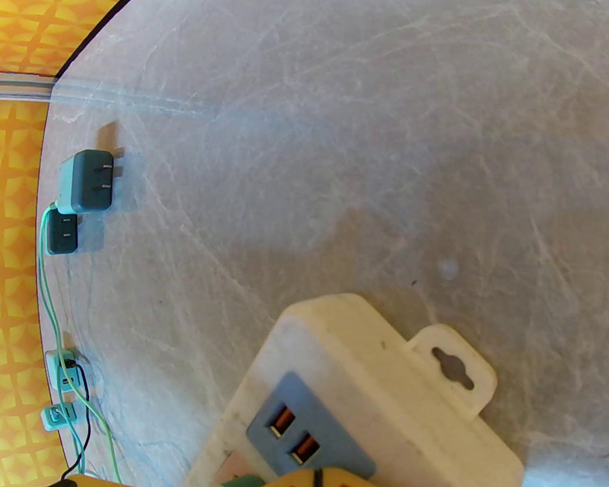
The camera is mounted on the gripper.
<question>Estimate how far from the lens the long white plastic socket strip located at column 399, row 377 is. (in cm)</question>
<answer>8.3</answer>
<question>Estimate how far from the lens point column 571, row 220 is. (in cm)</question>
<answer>7.4</answer>
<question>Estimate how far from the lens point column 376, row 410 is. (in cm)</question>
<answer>7.5</answer>
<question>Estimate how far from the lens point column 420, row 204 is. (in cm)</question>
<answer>10.1</answer>
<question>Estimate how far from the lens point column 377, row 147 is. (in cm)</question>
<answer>10.9</answer>
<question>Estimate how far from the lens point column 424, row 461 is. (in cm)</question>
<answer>6.7</answer>
